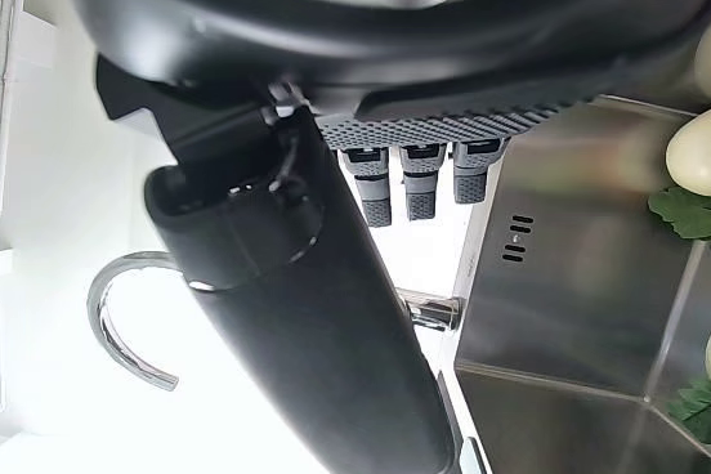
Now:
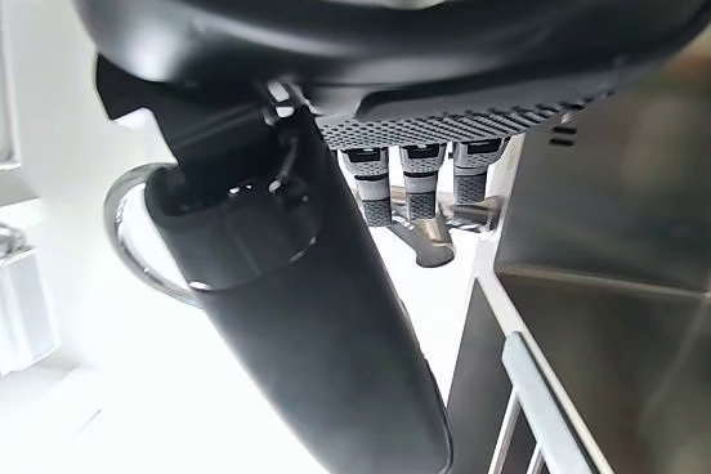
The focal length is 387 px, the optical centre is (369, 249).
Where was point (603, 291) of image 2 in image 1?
[553, 391]
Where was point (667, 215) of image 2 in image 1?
[607, 323]
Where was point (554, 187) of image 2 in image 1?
[505, 291]
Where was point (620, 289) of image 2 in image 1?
[569, 389]
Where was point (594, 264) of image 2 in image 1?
[544, 364]
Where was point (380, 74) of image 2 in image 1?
on the gripper
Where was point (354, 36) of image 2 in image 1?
on the gripper
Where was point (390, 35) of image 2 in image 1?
on the gripper
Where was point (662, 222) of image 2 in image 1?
[603, 328]
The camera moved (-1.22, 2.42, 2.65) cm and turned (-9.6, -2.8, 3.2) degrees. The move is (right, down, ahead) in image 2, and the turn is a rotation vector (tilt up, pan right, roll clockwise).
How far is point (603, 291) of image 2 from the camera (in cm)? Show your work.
Match in image 1: (553, 391)
Lens distortion: small
Corrected for the turn = (553, 391) rotated by (9.6, 2.8, -3.2) degrees = (574, 313)
Parallax in x = 574 - 603 = -29 px
Pixels from centre = 574 - 369 = 205 px
Depth = (focal length * move right - pixels from centre * move ahead) / parallax = (387 * (-1.22) - 205 * 2.65) / (-29) = (-472.14 - 543.25) / (-29) = -1015.39 / (-29) = 35.0 cm
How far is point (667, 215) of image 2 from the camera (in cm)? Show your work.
Match in image 1: (607, 323)
Lens distortion: small
Corrected for the turn = (607, 323) rotated by (9.6, 2.8, -3.2) degrees = (632, 245)
Parallax in x = 632 - 667 = -35 px
Pixels from centre = 632 - 369 = 263 px
Depth = (focal length * move right - pixels from centre * move ahead) / parallax = (387 * (-1.22) - 263 * 2.65) / (-35) = (-472.14 - 696.95) / (-35) = -1169.09 / (-35) = 33.4 cm
